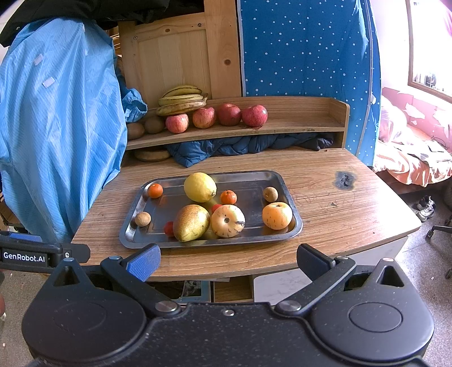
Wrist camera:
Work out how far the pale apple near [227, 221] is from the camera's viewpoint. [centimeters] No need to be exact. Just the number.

31

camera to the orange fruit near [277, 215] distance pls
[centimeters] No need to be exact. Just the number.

31

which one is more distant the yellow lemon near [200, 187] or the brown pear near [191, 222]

yellow lemon

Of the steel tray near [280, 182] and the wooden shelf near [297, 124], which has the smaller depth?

steel tray

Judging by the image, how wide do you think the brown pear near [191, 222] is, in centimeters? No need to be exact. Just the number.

5

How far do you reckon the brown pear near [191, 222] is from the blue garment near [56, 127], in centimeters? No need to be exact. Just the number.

36

